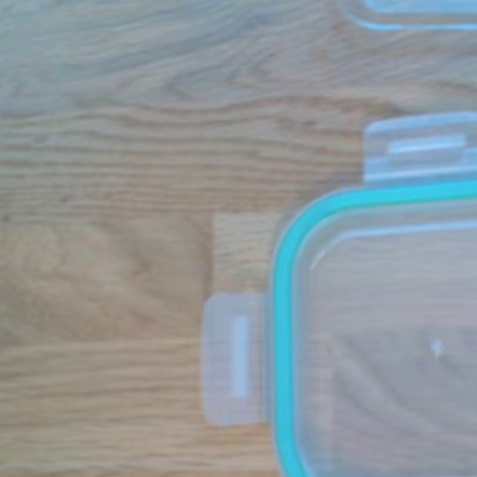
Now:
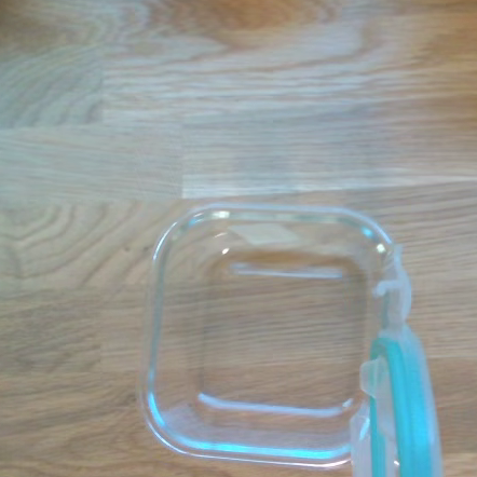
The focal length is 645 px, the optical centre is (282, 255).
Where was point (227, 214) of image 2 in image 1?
out of view
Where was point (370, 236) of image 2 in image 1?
out of view
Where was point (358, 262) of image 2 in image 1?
out of view
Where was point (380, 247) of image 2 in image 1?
out of view
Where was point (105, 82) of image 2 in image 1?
out of view
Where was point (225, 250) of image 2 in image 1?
out of view
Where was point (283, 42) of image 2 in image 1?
out of view
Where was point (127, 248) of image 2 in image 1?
out of view
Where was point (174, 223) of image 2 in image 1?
out of view
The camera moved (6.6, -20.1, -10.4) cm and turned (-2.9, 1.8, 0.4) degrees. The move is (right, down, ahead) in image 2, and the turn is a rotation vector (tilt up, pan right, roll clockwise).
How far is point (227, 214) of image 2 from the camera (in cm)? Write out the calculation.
Match in image 1: out of view, so can't triangulate
Depth by eye ≈ 39.1 cm
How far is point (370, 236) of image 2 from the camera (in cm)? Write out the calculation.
Match in image 1: out of view, so can't triangulate
Depth by eye ≈ 38.1 cm
